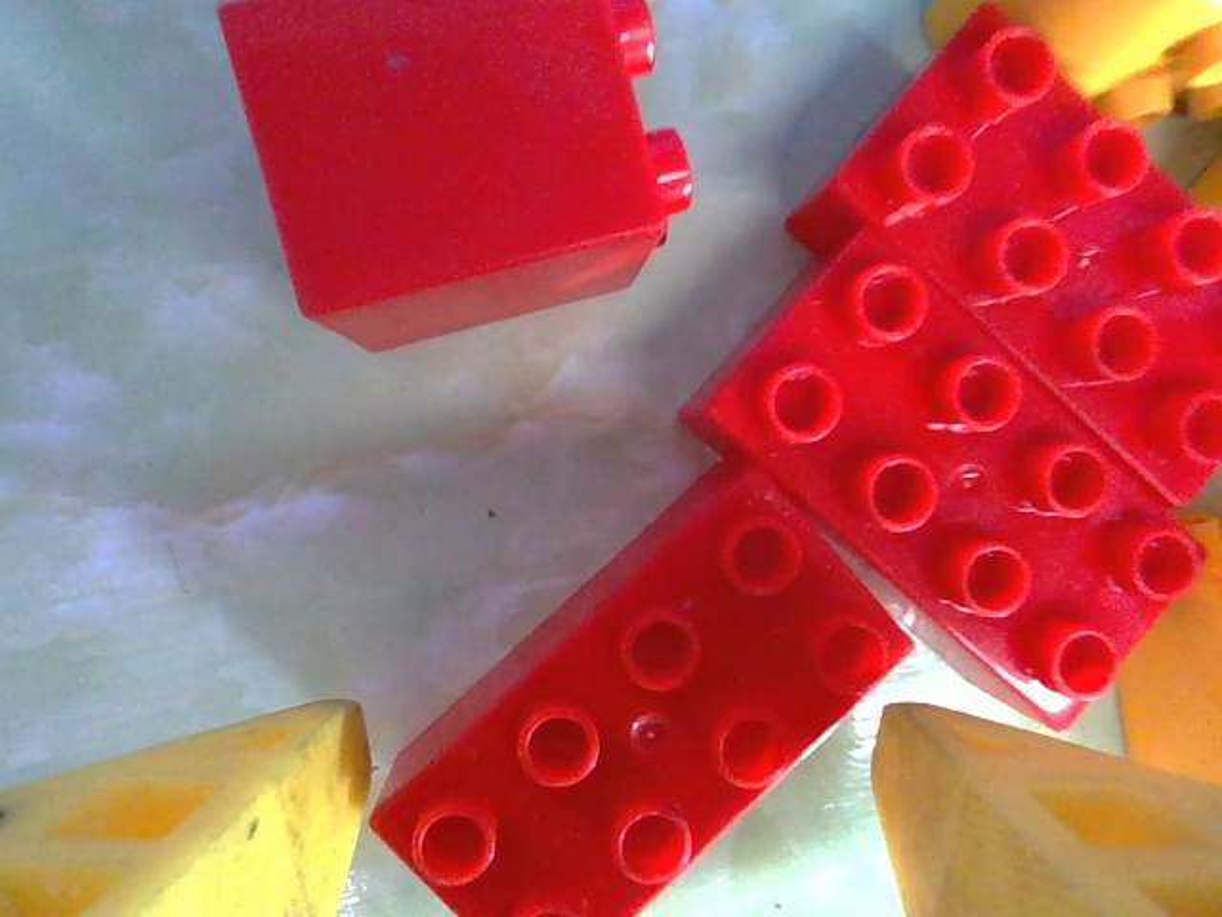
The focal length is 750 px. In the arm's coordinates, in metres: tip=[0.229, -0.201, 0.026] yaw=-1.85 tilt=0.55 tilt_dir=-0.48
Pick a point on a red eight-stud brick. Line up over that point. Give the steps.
Red eight-stud brick: at (650, 700)
Going straight down, the gripper lands at: (619, 692)
Gap right in the image ≈ 0.003 m
Gap up in the image ≈ 0.001 m
Image right, in the arm's axes = (cos(yaw), sin(yaw)) = (cos(-1.85), sin(-1.85)) = (-0.276, -0.961)
Image up, in the arm's axes = (-sin(yaw), cos(yaw)) = (0.961, -0.276)
Move = gap right · image right + gap up · image up = 0.003 · (-0.276, -0.961) + 0.001 · (0.961, -0.276) = (0.000, -0.003) m
New position = tip + move = (0.229, -0.201) + (0.000, -0.003) = (0.229, -0.204) m
Distance to move = √(0.000² + (-0.003)²) = 0.003 m
Lined up to begin with (within 0.02 m)? 0.003 < 0.02, so yes
